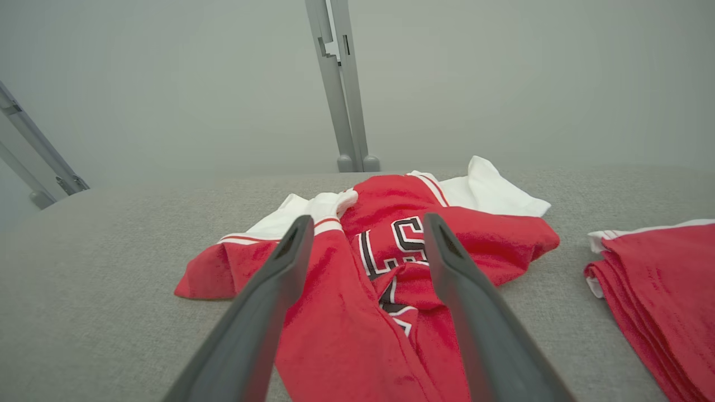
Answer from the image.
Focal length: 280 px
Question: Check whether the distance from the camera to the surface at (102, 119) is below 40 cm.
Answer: No

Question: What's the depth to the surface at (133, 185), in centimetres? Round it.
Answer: About 47 cm

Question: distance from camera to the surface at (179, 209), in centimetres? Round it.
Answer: About 37 cm

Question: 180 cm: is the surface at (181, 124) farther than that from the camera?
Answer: No

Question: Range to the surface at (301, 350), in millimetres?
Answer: About 160 mm

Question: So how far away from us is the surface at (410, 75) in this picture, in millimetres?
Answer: About 547 mm

